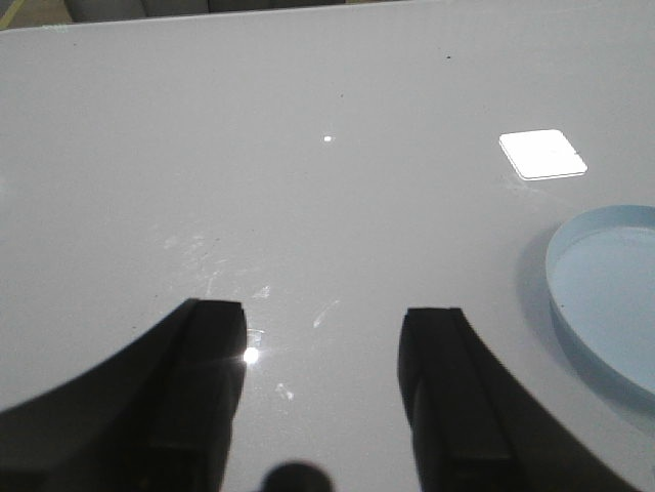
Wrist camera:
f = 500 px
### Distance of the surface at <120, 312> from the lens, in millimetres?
382 millimetres

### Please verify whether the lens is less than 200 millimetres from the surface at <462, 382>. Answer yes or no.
yes

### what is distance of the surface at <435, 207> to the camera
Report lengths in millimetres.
461 millimetres

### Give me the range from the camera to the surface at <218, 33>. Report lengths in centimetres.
71.5 centimetres

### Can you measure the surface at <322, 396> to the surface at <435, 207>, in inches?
8.2 inches

